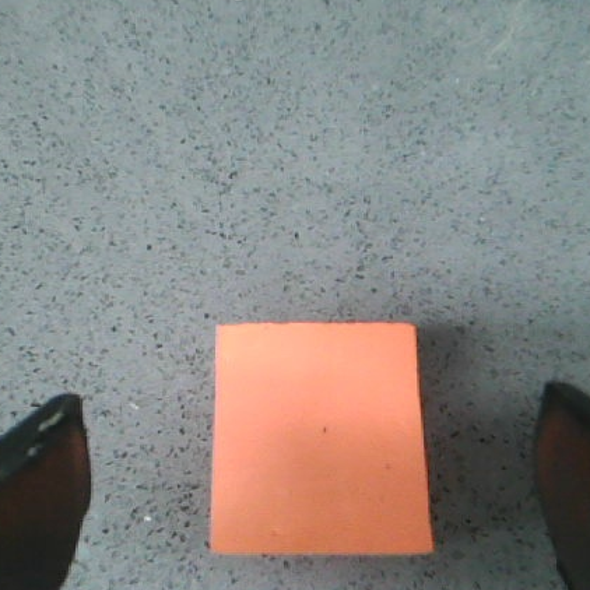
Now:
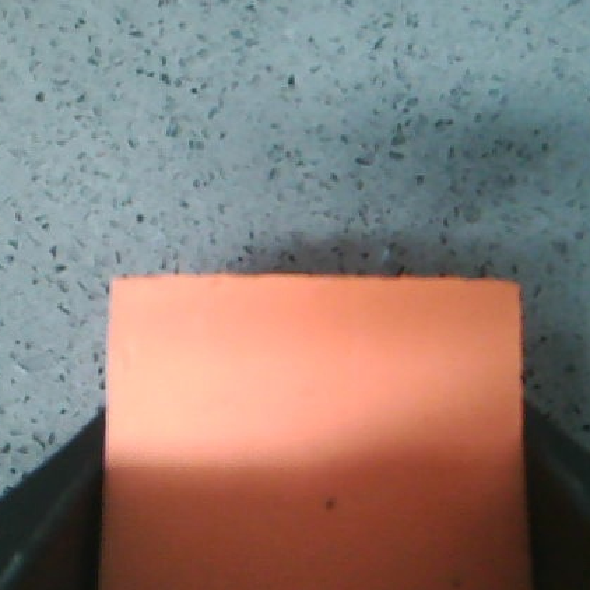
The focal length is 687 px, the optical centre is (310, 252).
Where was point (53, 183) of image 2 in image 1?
[155, 296]
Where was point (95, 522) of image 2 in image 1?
on the gripper
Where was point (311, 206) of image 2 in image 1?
[308, 307]
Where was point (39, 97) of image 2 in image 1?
[148, 247]
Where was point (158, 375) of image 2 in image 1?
[234, 368]
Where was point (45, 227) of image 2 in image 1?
[150, 321]
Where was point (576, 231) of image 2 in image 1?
[470, 320]
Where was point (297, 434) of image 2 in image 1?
[300, 395]
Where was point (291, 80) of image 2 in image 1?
[296, 234]
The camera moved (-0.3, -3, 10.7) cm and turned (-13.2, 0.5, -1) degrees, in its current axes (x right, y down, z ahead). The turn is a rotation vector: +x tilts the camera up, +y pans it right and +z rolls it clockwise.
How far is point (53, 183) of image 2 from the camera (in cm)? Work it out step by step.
In image 1: (155, 296)
Lens distortion: small
With the camera's turn undone = (155, 296) rotated by (13.2, -0.5, 1) degrees = (147, 134)
Disparity in x = 147 − 53 = 94 px
Pixels from centre = 147 − 310 = -163 px
Depth = (focal length × move right − pixels from centre × move ahead) / disparity = (687 × (-0.3) − (-163) × 10.7) / 94 = (-206.1 − (-1744.1)) / 94 = 1538 / 94 = 16.4 cm
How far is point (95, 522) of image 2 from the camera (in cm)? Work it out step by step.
In image 1: it moves with the camera, so can't triangulate
Estimated depth ≈ 7.7 cm
